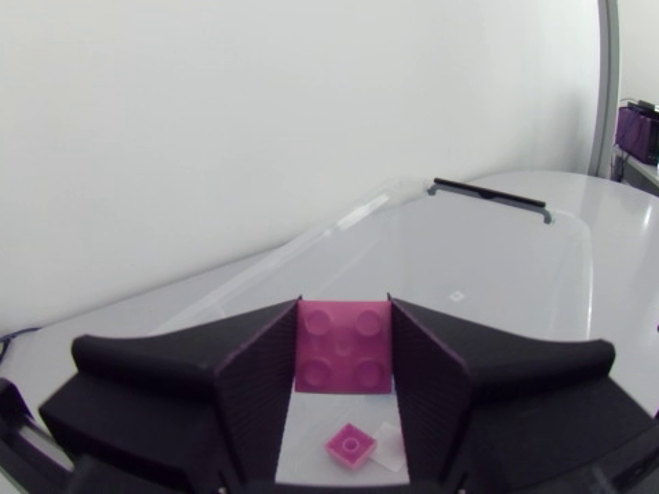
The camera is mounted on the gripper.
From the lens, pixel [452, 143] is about 0.639 metres away.
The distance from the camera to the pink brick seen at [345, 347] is 0.094 metres.
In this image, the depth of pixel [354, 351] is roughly 0.094 metres.
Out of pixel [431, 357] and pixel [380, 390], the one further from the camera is pixel [380, 390].
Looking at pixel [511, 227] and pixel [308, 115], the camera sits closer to pixel [511, 227].
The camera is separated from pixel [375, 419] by 0.262 metres.
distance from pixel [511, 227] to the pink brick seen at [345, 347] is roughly 0.208 metres
